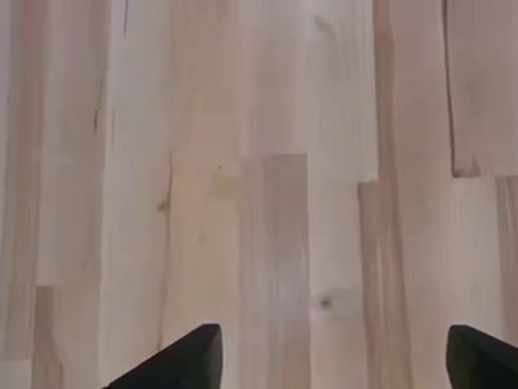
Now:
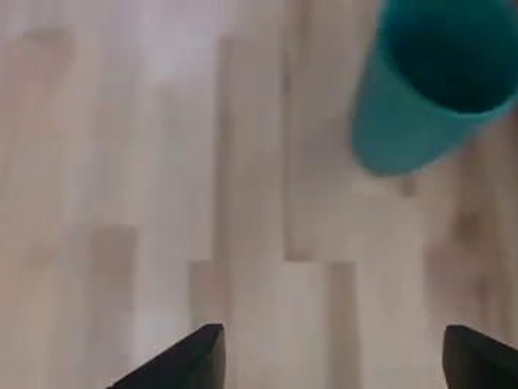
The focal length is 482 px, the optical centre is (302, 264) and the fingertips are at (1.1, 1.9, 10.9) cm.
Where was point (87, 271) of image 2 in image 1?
[263, 198]
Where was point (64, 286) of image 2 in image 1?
[245, 213]
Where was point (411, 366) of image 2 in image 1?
out of view
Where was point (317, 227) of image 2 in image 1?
[484, 141]
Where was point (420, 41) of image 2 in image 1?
out of view
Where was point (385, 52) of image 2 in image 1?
out of view
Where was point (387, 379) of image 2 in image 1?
out of view
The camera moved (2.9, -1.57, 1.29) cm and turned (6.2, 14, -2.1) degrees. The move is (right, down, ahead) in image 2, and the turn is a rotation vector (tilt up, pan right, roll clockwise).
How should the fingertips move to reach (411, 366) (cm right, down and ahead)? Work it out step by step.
In image 1: out of view, so can't triangulate
Estimated depth ≈ 29.1 cm
Right of the camera = (x - centre x) · depth / focal length = (411 - 302) · 29.1 / 482 = 6.6 cm
Down from the camera = (y - centre y) · depth / focal length = (366 - 264) · 29.1 / 482 = 6.2 cm
Offset = (right, down, depth) - fingertips = (6.6, 6.2, 29.1) - (1.1, 1.9, 10.9) = (5.5, 4.3, 18.2) cm
Between the fingers? no
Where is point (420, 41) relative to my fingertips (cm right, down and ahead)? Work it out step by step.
In image 1: out of view, so can't triangulate
Estimated depth ≈ 26.8 cm
Right of the camera = (x - centre x) · depth / focal length = (420 - 302) · 26.8 / 482 = 6.6 cm
Down from the camera = (y - centre y) · depth / focal length = (41 - 264) · 26.8 / 482 = -12.4 cm
Offset = (right, down, depth) - fingertips = (6.6, -12.4, 26.8) - (1.1, 1.9, 10.9) = (5.5, -14.3, 15.9) cm
Between the fingers? no
